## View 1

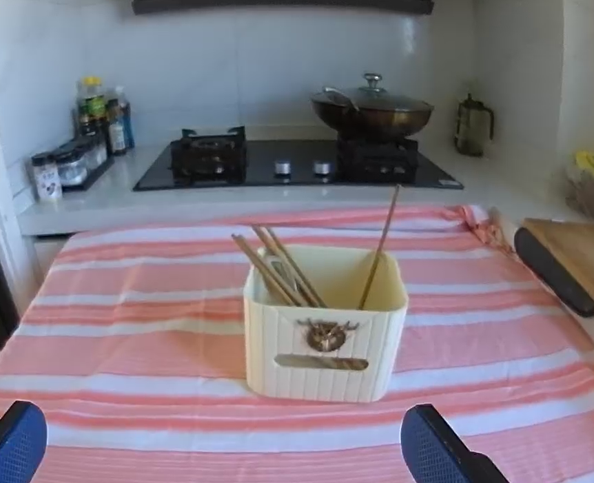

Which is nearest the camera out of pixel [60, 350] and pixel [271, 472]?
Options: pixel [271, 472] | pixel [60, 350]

pixel [271, 472]

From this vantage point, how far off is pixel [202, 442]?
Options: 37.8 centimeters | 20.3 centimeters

37.8 centimeters

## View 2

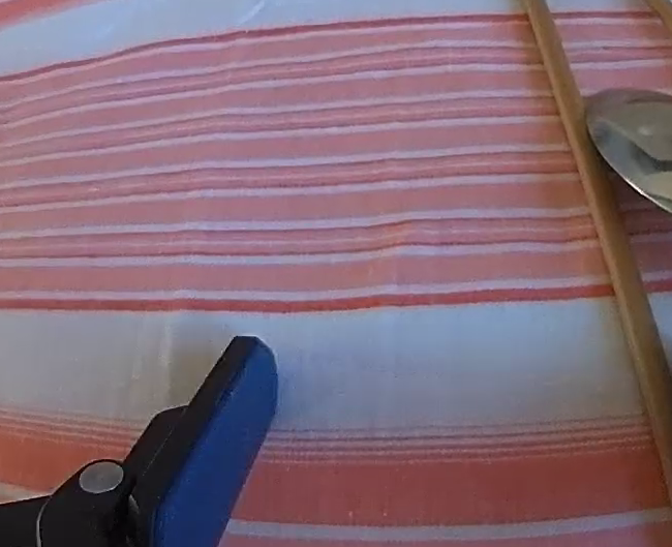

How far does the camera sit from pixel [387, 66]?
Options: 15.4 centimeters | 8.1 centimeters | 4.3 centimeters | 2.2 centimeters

15.4 centimeters

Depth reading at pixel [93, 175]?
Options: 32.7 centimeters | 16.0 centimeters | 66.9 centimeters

16.0 centimeters

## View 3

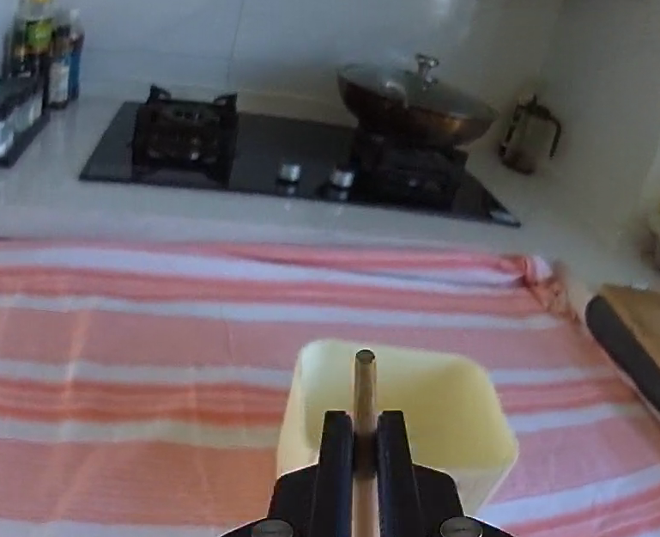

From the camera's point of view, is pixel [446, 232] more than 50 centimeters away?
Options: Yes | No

Yes

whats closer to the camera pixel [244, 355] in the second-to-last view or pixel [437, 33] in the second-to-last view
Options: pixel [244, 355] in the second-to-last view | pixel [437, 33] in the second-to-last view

pixel [244, 355] in the second-to-last view

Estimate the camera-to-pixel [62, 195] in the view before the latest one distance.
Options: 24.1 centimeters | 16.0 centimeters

16.0 centimeters

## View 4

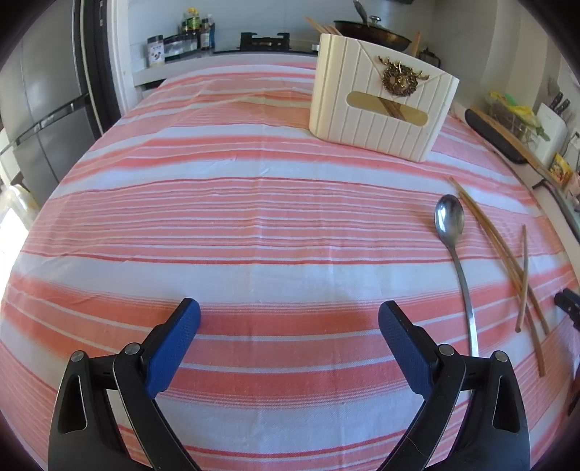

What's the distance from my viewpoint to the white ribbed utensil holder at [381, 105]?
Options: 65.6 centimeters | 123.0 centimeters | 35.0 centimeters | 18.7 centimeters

18.7 centimeters

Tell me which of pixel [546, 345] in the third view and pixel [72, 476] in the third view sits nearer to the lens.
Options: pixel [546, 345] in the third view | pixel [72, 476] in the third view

pixel [72, 476] in the third view

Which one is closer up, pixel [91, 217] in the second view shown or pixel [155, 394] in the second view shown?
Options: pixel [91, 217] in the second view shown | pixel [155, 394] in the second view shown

pixel [155, 394] in the second view shown

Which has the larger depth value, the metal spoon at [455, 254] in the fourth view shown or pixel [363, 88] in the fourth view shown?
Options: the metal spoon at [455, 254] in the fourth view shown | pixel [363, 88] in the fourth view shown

pixel [363, 88] in the fourth view shown

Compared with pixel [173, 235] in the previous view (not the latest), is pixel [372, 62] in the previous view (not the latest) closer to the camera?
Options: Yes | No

No

